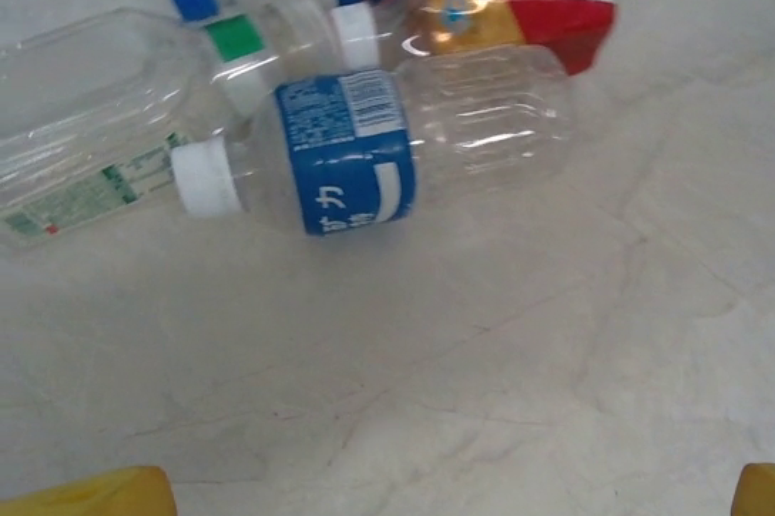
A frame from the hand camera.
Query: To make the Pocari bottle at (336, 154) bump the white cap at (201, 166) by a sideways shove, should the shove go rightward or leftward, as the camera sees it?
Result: Leftward
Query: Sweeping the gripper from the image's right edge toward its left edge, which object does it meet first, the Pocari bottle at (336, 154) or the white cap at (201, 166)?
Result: The Pocari bottle
